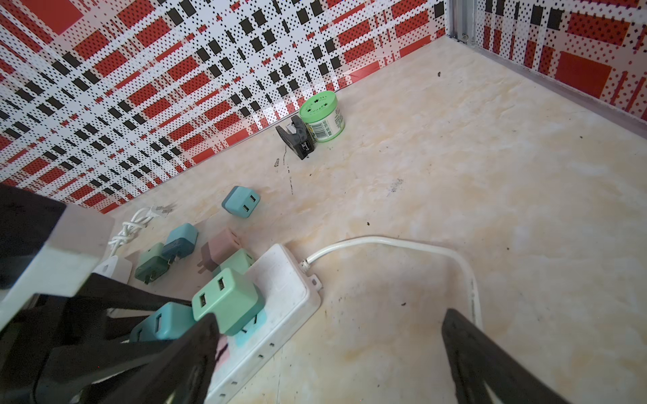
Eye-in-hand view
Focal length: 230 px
[request] Trimming the image upward from its lower edge, which of the teal plug seen at (230,298) or the blue square socket block seen at (241,201) is the last to be trimmed off?
[reply] the blue square socket block
[request] If the camera may only move in a straight line, which of the long white power strip seen at (288,289) or the blue square socket block seen at (241,201) is the shorter trip to bump?
[reply] the long white power strip
